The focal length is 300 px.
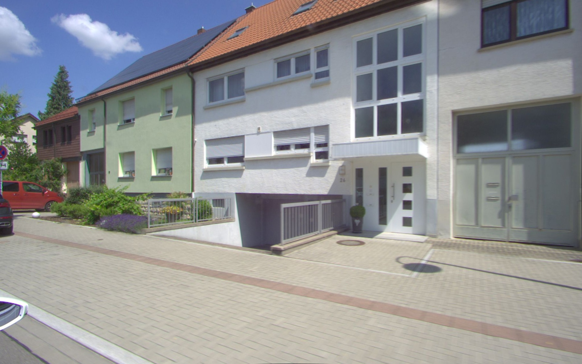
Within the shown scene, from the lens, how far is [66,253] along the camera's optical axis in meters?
6.78

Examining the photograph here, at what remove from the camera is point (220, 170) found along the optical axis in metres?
13.1

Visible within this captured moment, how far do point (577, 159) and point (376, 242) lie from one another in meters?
5.05

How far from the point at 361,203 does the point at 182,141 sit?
9.08m

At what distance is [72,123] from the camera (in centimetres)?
2100

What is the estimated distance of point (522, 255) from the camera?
21.6 feet

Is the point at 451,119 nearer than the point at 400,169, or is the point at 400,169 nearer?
the point at 451,119

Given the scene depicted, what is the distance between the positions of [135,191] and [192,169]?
4.91 m

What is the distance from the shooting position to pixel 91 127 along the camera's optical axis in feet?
64.4

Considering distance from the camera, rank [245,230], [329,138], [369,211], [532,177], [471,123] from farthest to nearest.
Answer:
[245,230], [329,138], [369,211], [471,123], [532,177]

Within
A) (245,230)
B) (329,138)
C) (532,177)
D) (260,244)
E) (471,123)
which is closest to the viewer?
(532,177)

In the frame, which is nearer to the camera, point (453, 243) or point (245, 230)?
point (453, 243)

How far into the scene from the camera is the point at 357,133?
1016 cm

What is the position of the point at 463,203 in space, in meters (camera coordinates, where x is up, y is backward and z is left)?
(-0.42, -8.35, -4.84)

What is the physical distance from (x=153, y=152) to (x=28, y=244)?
334 inches

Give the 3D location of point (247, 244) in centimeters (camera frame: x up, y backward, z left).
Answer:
(-244, -1327, 197)

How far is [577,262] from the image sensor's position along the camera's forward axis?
6.06 metres

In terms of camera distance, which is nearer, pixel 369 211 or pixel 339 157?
pixel 339 157

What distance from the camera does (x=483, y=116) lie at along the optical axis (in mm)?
8095

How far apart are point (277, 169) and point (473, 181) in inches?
255

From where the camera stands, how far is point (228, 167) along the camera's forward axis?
13.0 metres

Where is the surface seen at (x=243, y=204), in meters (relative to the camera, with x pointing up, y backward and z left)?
(-0.73, -13.04, 2.11)

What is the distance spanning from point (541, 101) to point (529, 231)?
313 cm
